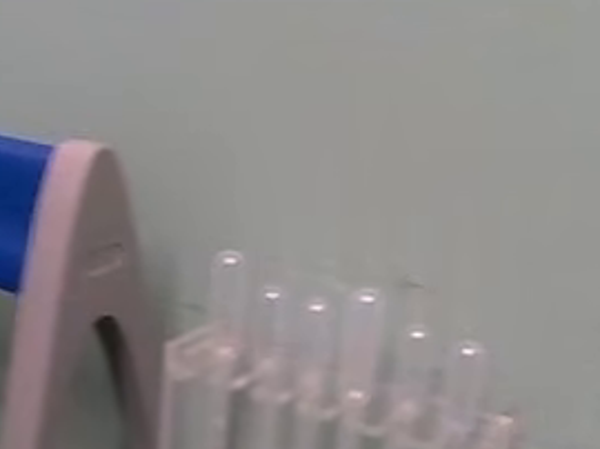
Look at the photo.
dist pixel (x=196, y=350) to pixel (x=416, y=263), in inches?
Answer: Approximately 4.3 in.
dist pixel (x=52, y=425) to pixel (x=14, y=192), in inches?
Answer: Approximately 4.2 in.
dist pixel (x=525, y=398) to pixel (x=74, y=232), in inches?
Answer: Approximately 8.5 in.
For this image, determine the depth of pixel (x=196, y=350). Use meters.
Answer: Depth: 0.405 m.
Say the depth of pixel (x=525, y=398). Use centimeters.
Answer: About 39.6 cm.
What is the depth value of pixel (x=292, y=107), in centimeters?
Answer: Somewhere near 42.9 cm.
